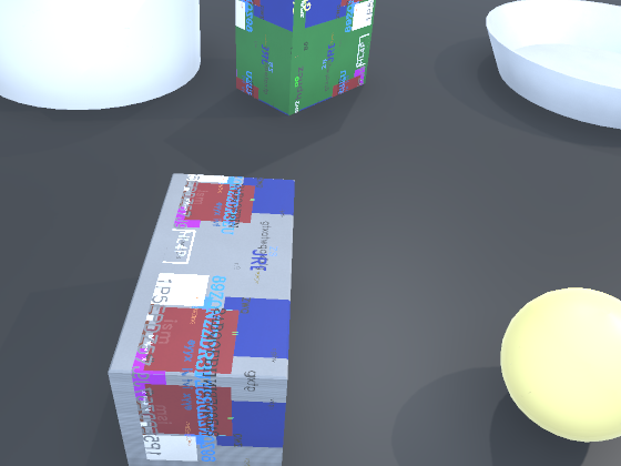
Input: how far apart the box at [210, 332] and the point at [164, 464]
Measure in mm. A rough figure will do.
Output: about 65 mm
Input: If you measured straight from the ball at [582, 364] to the point at [74, 203] with a ruler, what would you get (mm)? A rough figure will do.
Output: about 310 mm
Input: how about the ball at [582, 364], is it farther than 100 mm from the camera
Write 1 for yes and 0 for no.
Output: 1
